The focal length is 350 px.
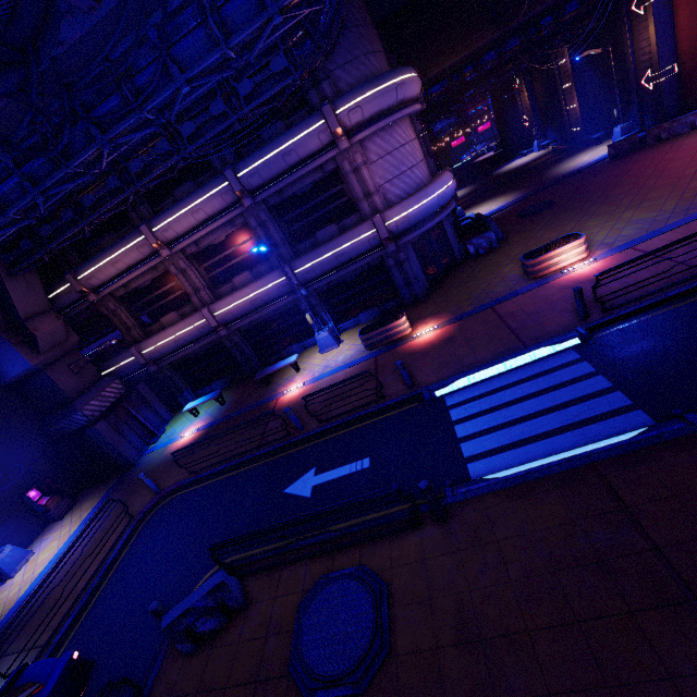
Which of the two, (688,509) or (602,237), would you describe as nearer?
(688,509)

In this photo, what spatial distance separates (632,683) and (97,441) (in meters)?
20.4

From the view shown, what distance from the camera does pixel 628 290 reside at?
34.4 ft

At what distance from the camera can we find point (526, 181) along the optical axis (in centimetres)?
2770

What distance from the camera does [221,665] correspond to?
691 centimetres

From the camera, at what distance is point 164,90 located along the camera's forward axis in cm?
791

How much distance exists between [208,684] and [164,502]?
27.0 feet

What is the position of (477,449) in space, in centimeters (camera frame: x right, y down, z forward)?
(317, 247, 855)

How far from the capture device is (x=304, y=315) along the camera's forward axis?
19031mm

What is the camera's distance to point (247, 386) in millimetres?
19453

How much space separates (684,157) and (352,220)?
16.2m

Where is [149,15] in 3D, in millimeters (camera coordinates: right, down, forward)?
(-4226, -7074, 7410)

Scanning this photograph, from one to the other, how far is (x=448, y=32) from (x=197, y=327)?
2120 centimetres

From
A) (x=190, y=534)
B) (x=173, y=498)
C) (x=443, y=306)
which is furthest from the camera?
(x=443, y=306)

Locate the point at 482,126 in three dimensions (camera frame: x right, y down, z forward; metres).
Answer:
(24.30, -40.04, 62.97)

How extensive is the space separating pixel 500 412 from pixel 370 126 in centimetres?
1242

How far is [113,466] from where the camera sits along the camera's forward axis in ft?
59.4

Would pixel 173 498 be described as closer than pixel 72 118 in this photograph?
No

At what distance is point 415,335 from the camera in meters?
14.6

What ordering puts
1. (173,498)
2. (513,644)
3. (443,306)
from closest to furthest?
(513,644) < (173,498) < (443,306)

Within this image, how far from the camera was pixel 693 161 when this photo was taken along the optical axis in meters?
15.8

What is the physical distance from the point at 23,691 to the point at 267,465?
7051mm
